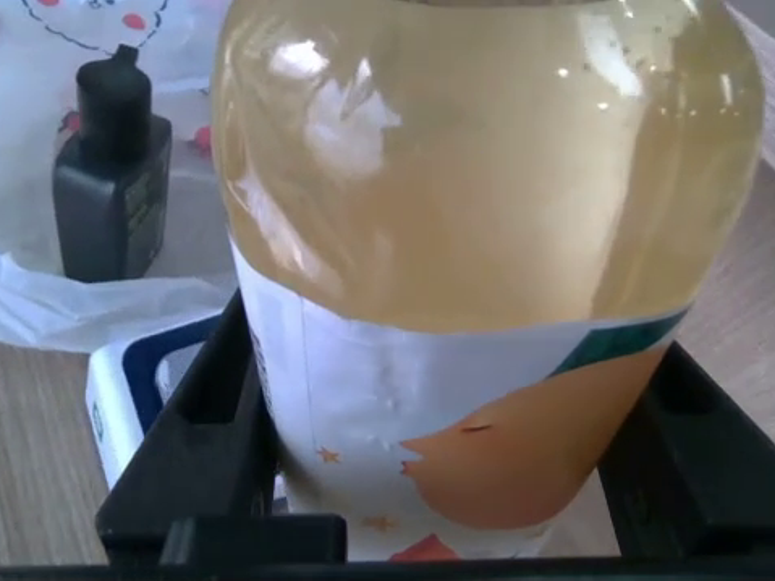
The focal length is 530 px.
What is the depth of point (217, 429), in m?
0.083
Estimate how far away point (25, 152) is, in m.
0.326
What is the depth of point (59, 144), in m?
0.345
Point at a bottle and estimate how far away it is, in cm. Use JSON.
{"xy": [112, 157], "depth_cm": 25.5}
